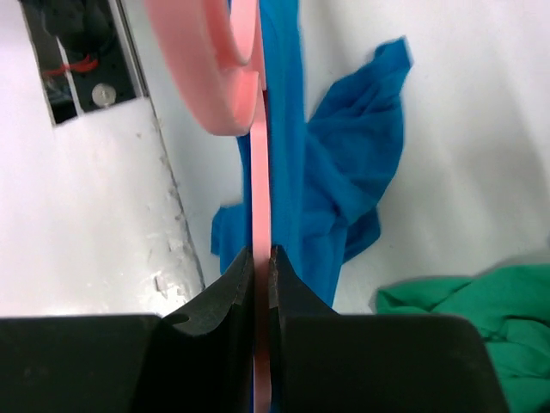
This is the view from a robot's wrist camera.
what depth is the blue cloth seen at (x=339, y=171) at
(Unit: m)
0.420
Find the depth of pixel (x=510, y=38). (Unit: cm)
46.6
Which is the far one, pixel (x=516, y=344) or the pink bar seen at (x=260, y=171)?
pixel (x=516, y=344)
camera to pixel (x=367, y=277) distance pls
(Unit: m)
0.428
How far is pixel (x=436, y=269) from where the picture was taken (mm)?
431
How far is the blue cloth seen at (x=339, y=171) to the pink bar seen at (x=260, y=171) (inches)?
12.0
